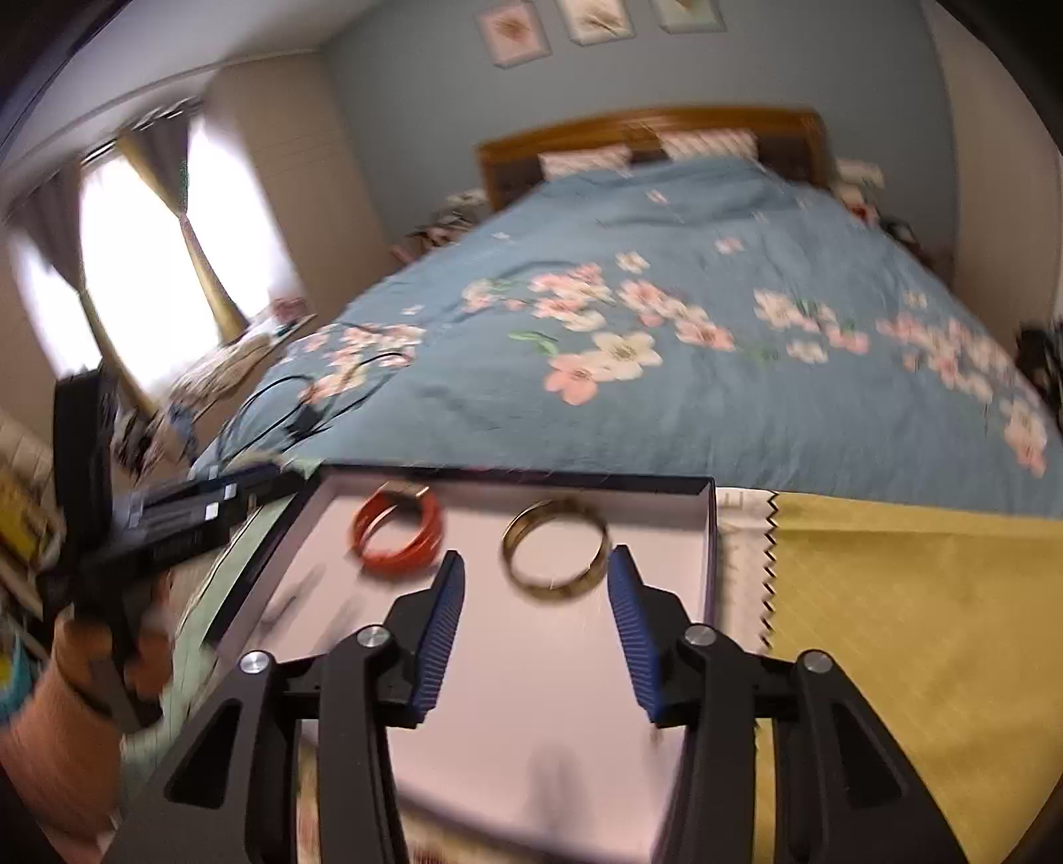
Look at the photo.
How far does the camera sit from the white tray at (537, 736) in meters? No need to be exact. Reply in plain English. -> The photo places the white tray at (537, 736) at a depth of 0.15 metres.
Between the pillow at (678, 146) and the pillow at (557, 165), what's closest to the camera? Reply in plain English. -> Between the pillow at (678, 146) and the pillow at (557, 165), the one more in the foreground is the pillow at (678, 146).
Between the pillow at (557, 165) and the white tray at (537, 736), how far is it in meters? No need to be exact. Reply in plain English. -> As the crow flies, the white tray at (537, 736) to the pillow at (557, 165) is 2.13 metres.
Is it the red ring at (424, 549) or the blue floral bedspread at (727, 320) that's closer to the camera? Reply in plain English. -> In the comparison between the red ring at (424, 549) and the blue floral bedspread at (727, 320), the closer to the camera is the red ring.
